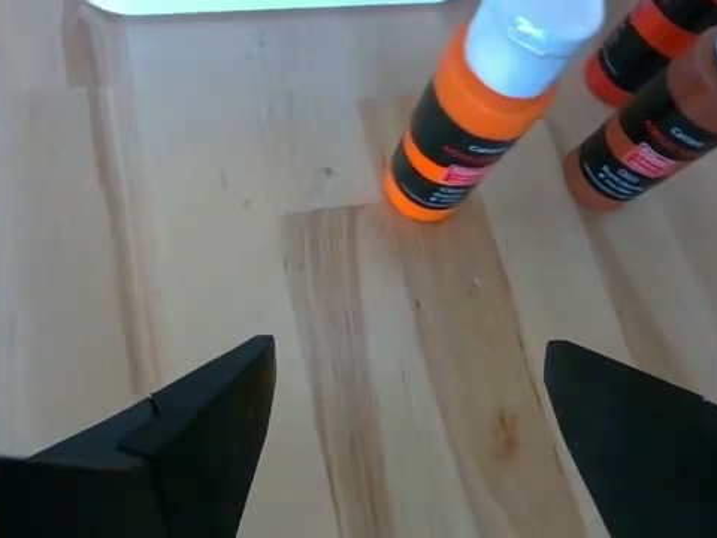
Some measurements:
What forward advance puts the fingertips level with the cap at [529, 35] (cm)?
about 2.1 cm

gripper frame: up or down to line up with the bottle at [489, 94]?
up

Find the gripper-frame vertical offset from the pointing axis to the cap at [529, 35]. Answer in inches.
up 2.7 in

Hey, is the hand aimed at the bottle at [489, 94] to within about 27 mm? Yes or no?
no

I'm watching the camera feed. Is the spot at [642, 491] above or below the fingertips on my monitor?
below

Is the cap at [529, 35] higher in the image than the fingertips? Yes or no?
yes

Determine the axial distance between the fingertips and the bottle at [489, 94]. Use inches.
about 1.4 in

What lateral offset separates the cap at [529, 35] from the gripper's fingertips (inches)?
right 1.0 in

